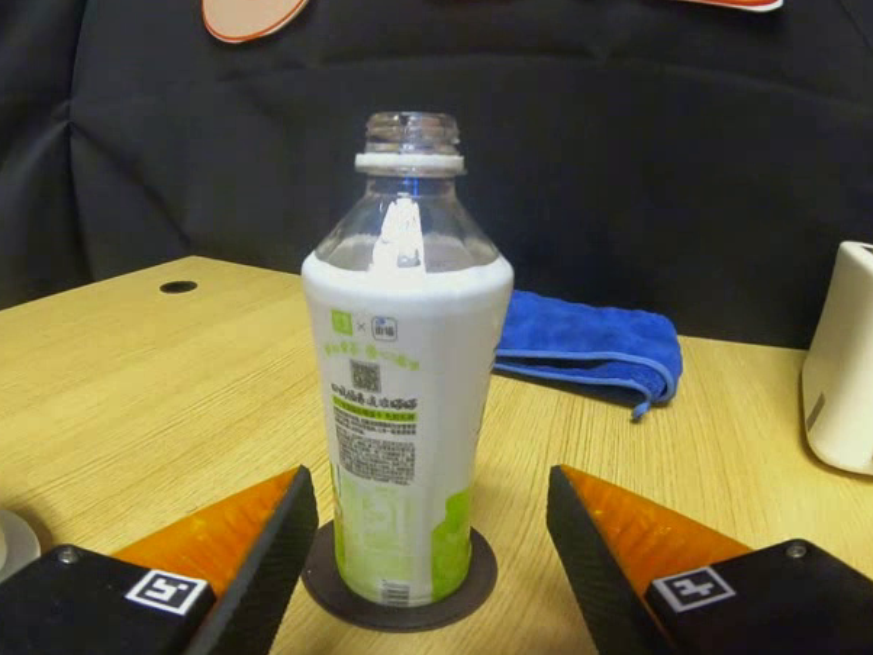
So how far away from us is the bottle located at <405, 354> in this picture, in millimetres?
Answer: 103 millimetres
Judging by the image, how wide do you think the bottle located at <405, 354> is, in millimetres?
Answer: 45 millimetres
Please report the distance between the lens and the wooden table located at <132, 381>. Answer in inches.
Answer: 12.6 inches
